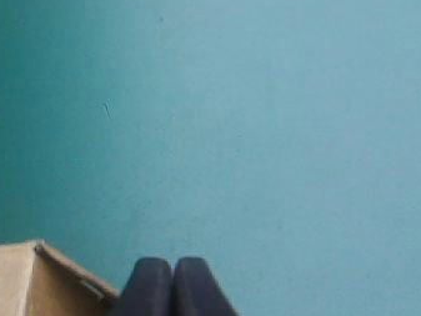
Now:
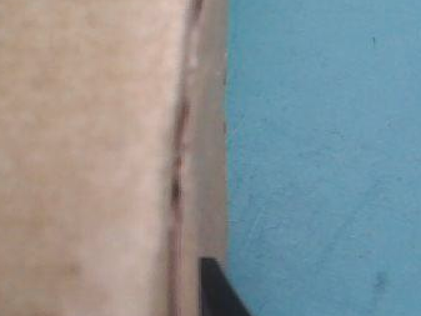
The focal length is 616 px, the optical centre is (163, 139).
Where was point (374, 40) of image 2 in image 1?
[105, 103]
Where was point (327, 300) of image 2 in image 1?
hidden
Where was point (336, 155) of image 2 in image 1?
[100, 197]
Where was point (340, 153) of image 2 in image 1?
[102, 194]
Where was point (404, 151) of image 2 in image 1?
[147, 176]
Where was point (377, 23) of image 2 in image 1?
[104, 90]
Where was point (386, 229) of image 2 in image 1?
[150, 238]
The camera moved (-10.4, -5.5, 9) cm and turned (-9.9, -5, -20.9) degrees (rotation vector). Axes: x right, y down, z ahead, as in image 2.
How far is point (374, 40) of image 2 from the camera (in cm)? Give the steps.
Same point in image 1: (105, 103)
Lens distortion: small
Corrected for the turn = (105, 103) rotated by (9.9, 5, 20.9) degrees = (194, -13)
Shift in x = 194 − 374 = -180 px
Pixels from centre = 194 − 163 = 31 px
Depth = (focal length × move right − pixels from centre × move ahead) ÷ shift = (616 × (-10.4) − 31 × 9) ÷ (-180) = (-6406.4 − 279) ÷ (-180) = -6685.4 ÷ (-180) = 37.1 cm
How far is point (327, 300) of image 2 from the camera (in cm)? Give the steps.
Same point in image 1: hidden, so can't triangulate
Depth by eye ≈ 33.0 cm
